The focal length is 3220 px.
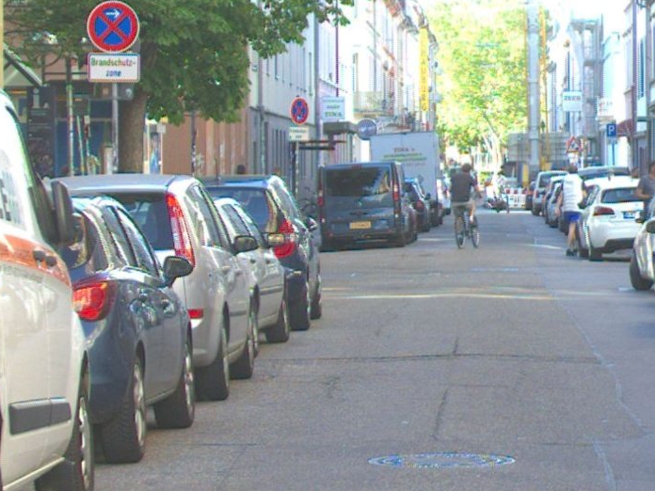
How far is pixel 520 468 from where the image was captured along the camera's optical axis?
1654 centimetres

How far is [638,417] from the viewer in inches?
798

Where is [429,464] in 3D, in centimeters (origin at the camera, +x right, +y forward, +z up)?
(54, 1703, -115)

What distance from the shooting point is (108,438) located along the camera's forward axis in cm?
1457

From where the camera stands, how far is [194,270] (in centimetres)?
1927

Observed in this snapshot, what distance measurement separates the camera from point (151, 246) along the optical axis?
1796cm

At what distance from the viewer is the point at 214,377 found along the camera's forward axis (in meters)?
19.8

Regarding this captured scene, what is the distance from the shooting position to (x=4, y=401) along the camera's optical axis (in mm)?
11475

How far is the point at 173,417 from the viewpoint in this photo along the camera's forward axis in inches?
691

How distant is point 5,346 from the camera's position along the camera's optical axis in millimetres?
11612
